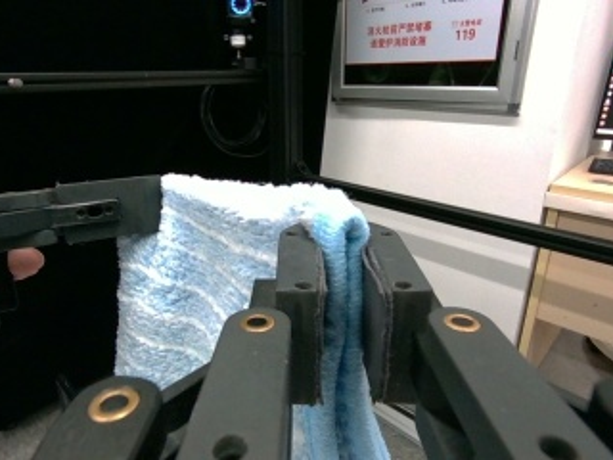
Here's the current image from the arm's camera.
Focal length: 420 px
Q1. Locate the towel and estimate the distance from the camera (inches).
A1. (200,278), 7 inches

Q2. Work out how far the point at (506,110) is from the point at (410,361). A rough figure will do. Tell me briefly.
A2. ~47 inches

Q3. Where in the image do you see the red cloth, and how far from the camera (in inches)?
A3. No red cloth in view, so I can't say.

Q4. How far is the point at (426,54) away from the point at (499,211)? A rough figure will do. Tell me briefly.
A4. Straight line: 20 inches.

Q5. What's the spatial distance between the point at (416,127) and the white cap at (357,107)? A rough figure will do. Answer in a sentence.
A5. There isn't a white cap in this view.

